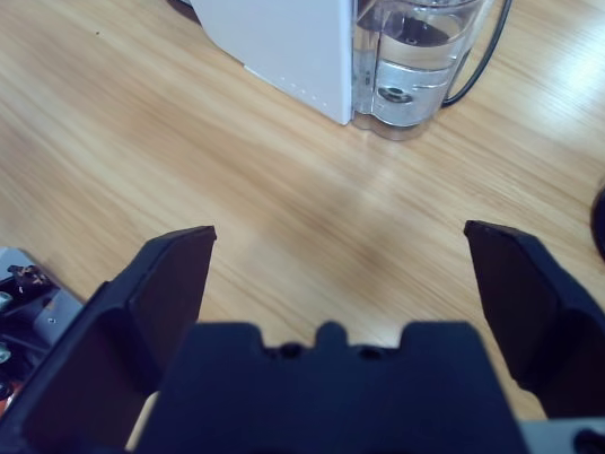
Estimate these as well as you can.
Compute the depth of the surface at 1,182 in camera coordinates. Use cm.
Approximately 35.4 cm
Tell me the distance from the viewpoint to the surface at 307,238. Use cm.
Approximately 30.0 cm
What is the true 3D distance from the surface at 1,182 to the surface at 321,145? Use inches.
Approximately 12.6 in
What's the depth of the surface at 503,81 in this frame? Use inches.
Approximately 12.4 in
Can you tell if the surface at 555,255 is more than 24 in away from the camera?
No
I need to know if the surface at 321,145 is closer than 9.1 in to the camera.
No
